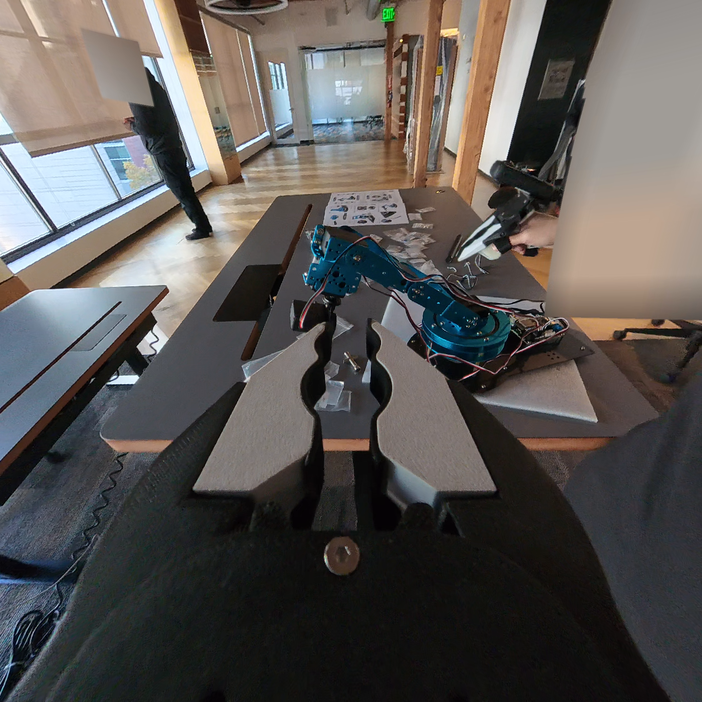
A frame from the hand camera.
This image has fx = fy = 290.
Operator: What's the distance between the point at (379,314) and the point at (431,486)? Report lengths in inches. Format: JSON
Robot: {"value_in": 20.9}
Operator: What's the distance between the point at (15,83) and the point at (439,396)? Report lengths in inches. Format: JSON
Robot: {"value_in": 191.2}
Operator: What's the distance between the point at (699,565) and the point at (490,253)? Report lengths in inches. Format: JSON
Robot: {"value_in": 20.8}
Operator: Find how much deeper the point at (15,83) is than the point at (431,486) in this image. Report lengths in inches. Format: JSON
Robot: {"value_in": 106.2}
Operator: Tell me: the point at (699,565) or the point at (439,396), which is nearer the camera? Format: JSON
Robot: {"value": "point at (439,396)"}
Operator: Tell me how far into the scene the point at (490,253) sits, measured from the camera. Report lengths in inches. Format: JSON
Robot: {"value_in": 23.5}
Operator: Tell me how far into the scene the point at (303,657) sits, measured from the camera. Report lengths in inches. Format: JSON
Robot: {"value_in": 1.6}
